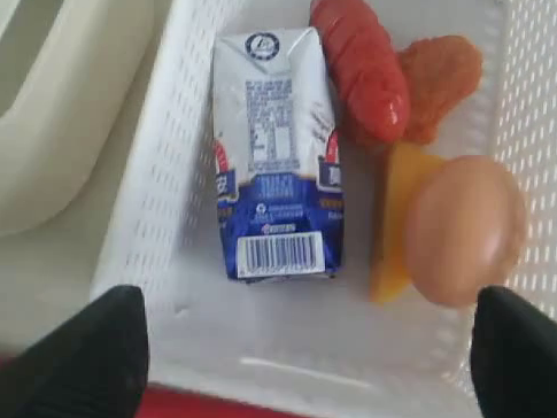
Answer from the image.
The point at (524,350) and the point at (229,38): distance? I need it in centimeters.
About 17.5 centimetres
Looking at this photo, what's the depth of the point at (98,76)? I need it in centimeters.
About 22.4 centimetres
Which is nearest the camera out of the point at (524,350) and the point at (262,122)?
The point at (524,350)
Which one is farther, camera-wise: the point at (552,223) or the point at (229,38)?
The point at (229,38)
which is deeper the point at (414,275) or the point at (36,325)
The point at (36,325)
